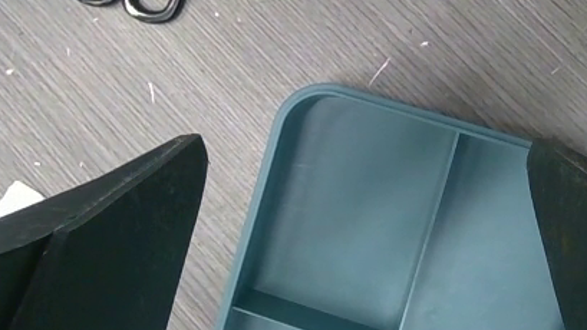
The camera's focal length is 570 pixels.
Query: Please say if the darker blue-teal divided tray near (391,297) is on the left or right of the tool.
Result: right
